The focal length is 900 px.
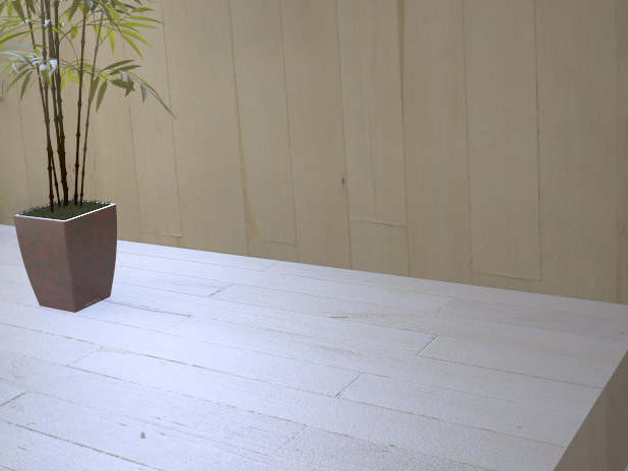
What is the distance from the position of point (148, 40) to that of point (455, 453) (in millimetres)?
1744

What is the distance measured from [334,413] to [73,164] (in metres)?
1.73

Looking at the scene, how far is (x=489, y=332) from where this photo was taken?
2.17 meters

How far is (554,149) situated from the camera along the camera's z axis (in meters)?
2.29

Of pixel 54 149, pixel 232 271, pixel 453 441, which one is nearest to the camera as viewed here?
pixel 453 441

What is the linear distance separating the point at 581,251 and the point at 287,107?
909 mm

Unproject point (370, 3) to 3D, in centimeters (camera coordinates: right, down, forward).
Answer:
(16, -63, 242)

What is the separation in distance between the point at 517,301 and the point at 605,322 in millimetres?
228

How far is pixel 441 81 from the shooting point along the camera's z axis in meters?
2.38

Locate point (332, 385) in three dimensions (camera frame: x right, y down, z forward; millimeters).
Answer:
(37, 310, 1931)

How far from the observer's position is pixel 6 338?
2.27 meters

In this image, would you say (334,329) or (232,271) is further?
(232,271)

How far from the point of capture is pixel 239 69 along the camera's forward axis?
269 centimetres

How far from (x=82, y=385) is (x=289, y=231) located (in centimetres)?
95

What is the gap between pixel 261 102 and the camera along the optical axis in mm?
2683

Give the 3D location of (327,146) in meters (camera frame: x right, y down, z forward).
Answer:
(0.04, -0.26, 2.61)

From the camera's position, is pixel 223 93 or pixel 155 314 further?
pixel 223 93

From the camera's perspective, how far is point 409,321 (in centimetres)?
226

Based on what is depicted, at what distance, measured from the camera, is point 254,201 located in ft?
9.16

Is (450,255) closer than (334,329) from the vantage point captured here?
No

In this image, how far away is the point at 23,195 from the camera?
3333 mm

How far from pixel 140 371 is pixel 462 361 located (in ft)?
2.33

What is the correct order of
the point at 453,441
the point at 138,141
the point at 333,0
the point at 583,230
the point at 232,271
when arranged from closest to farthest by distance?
1. the point at 453,441
2. the point at 583,230
3. the point at 333,0
4. the point at 232,271
5. the point at 138,141
